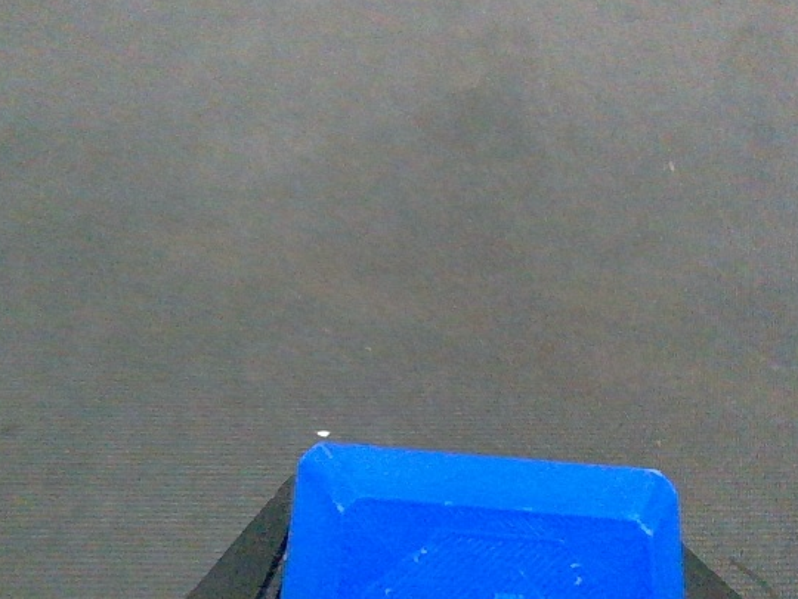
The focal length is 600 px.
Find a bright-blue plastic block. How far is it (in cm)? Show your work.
Location: (439, 568)
Edges: (285, 562), (680, 562)
Size in pixels = 680 − 285 = 395 px
Actual size ≈ 4.5 cm
Distance = focal length × actual size ÷ size in pixels = 600 × 4.5 ÷ 395 = 6.8 cm
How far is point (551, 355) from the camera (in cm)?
30.2
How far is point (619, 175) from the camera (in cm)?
38.6
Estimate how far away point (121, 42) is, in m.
0.49
